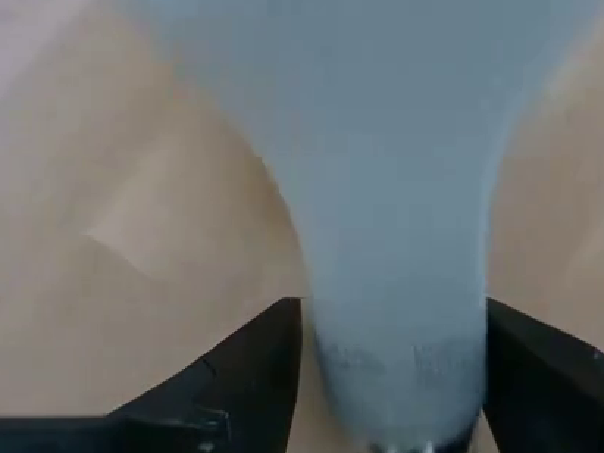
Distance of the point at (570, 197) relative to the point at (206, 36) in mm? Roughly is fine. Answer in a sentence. The point at (570, 197) lies at a distance from the point at (206, 36) of about 105 mm.
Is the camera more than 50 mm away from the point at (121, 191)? yes
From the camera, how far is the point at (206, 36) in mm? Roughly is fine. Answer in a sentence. From the lens, the point at (206, 36) is about 130 mm away.
